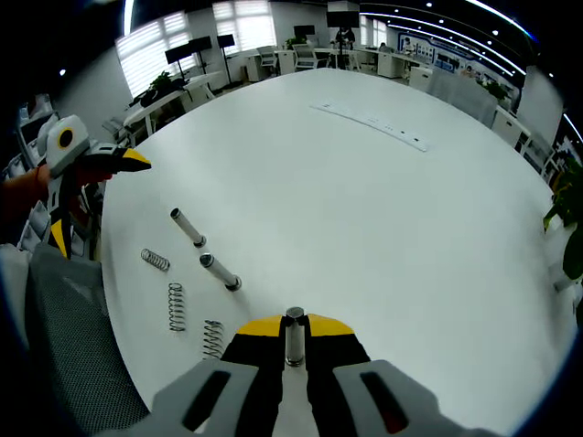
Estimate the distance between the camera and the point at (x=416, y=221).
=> 20.1 cm
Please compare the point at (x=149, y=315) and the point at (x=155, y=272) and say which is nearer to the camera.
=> the point at (x=149, y=315)
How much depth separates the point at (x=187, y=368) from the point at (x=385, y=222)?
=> 8.0 cm
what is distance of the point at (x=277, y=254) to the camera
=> 19.9 cm
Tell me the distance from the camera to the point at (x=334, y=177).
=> 26.0 cm
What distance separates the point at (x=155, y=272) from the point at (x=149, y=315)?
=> 5.8 cm
